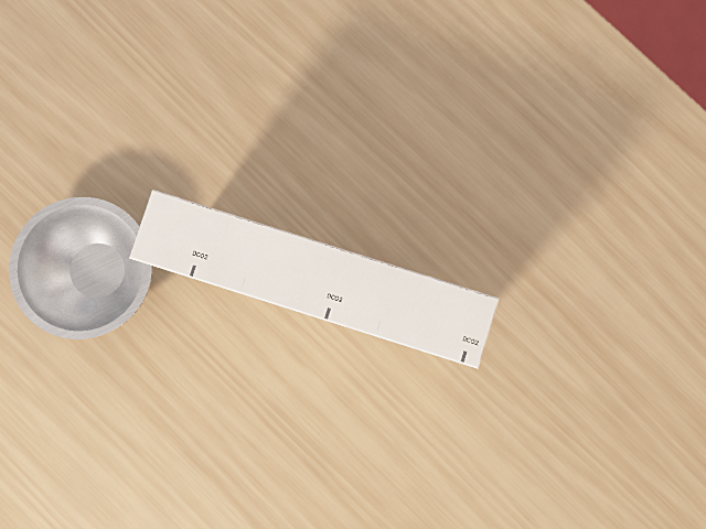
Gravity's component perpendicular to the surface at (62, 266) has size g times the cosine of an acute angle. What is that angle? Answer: 37°.
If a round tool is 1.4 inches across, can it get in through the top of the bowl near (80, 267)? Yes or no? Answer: Yes.
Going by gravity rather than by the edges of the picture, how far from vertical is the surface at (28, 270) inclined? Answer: 26°.
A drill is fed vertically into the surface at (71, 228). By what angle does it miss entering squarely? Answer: 45°.
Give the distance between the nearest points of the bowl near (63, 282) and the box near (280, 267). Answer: 0.5 inches.
